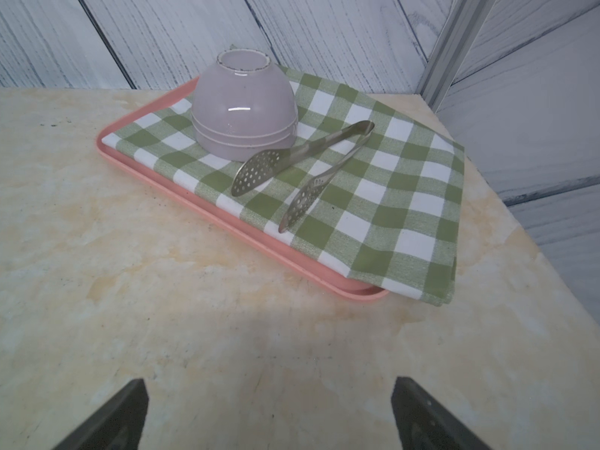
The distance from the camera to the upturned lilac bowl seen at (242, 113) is 0.21 metres.
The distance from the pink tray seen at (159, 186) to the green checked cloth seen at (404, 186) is 0.21 metres.
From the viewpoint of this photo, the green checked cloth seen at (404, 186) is 0.23 metres away.
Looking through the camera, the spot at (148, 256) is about 0.18 metres away.
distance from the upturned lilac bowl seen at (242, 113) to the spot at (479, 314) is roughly 0.23 metres
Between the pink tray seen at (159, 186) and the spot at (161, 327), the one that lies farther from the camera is the pink tray seen at (159, 186).
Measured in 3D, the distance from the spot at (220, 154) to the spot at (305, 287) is 0.14 metres.
